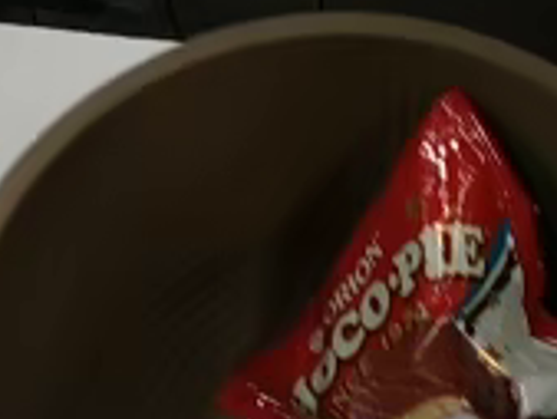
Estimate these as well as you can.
Distance of the surface at 21,361 from the lens in cm?
=> roughly 23.4 centimetres
Please report the distance between the lens and the surface at 51,242. (in cm)
=> roughly 23.7 centimetres
Could you estimate how far the surface at 90,166 is from the camera in cm?
=> roughly 23.6 centimetres
Give an estimate of the distance between the surface at 51,242 and the surface at 8,348. (in cm)
=> roughly 2.6 centimetres
